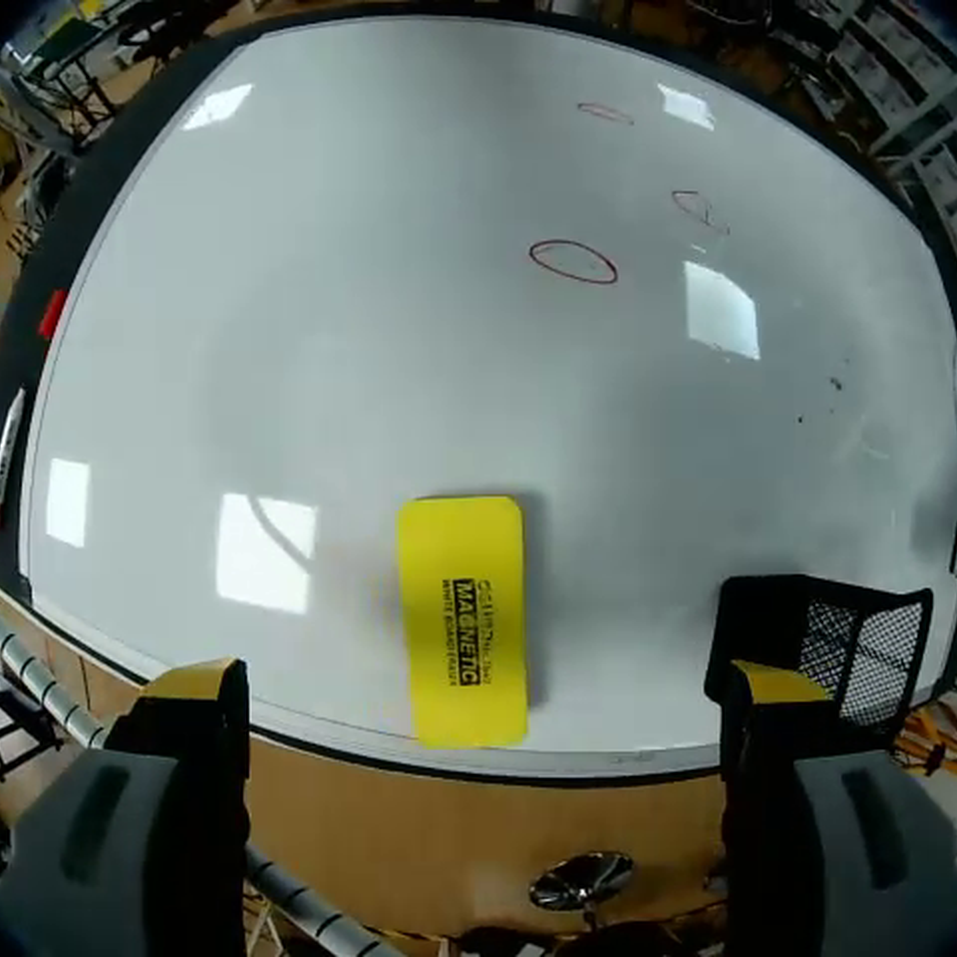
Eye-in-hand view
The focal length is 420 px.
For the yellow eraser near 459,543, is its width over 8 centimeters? No.
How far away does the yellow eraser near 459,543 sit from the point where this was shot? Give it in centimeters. 16.2 centimeters.
